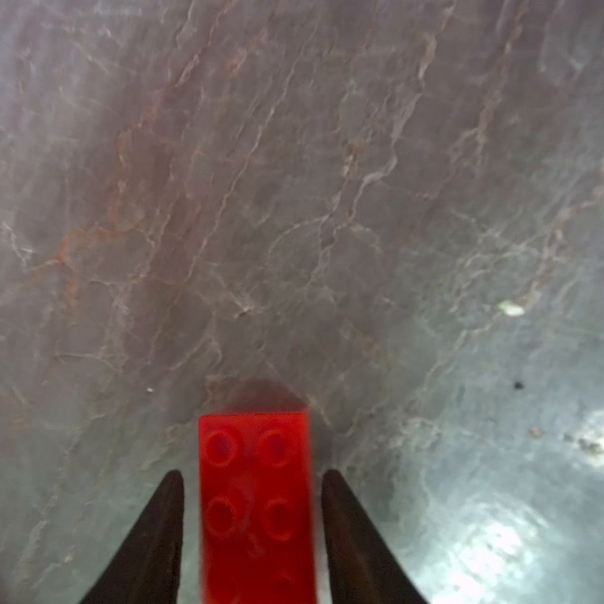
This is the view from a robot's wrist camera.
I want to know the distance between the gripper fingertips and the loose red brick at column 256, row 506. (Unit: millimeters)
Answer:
4 millimetres.
